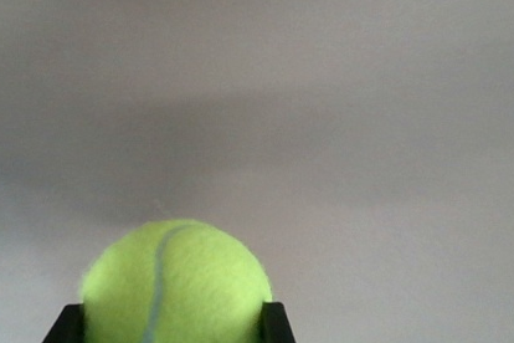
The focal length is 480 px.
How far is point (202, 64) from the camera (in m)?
0.217
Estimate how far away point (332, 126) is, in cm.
23.3
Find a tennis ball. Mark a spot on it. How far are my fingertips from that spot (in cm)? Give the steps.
Where the fingertips would meet: pixel (173, 323), depth ≈ 16.4 cm
Tennis ball: pixel (173, 296), depth ≈ 12.7 cm
Ahead = object depth − fingertip depth = 12.7 − 16.4 = -3.7 cm
Right of the fingertips ≈ 0.2 cm
Down from the fingertips ≈ -2.1 cm
Distance = √(ahead² + right² + down²) = √((-3.7)² + 0.2² + (-2.1)²) = 4.3 cm
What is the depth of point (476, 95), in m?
0.219
